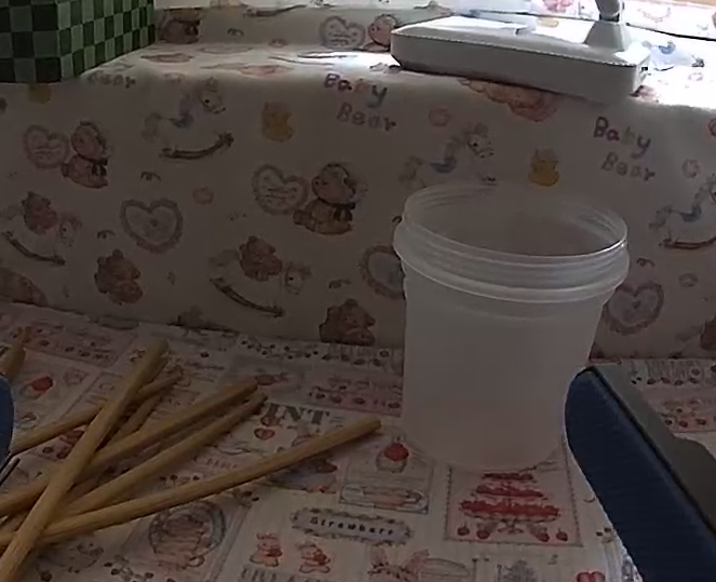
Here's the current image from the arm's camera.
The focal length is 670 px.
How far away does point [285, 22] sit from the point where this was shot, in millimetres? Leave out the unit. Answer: 394
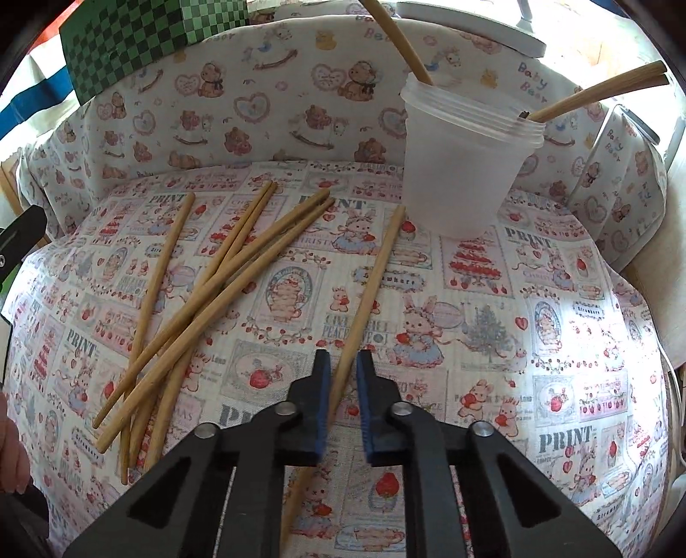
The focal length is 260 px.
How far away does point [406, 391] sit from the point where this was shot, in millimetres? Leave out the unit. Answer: 123
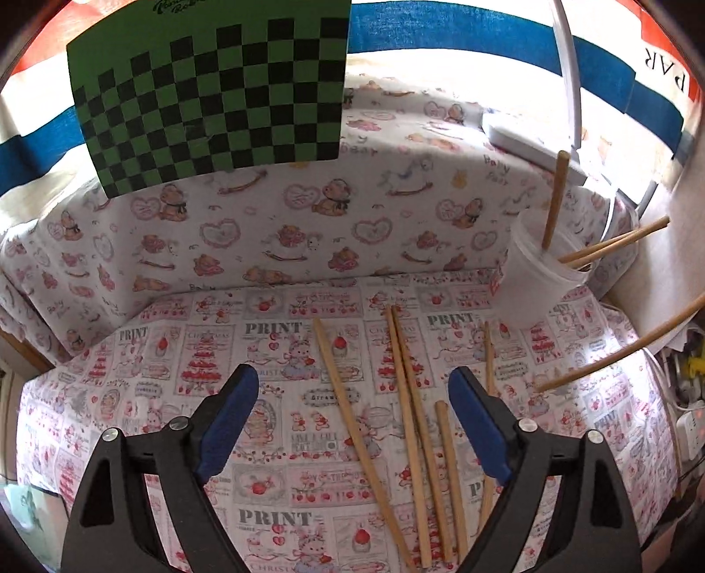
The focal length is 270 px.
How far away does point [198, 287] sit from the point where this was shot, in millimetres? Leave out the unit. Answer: 248
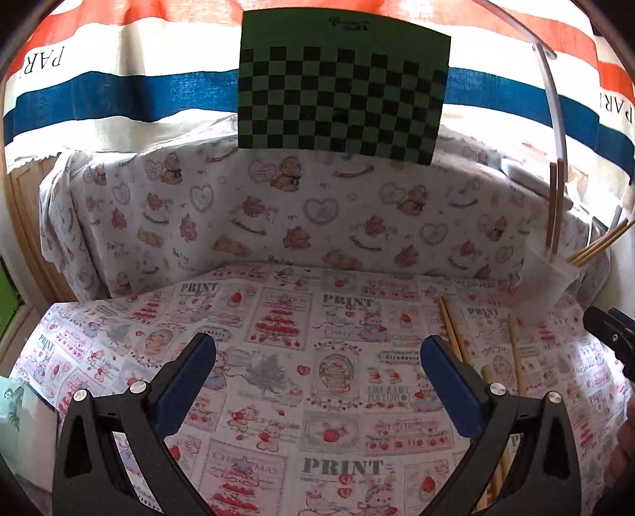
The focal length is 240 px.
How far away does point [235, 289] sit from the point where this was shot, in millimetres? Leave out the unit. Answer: 252
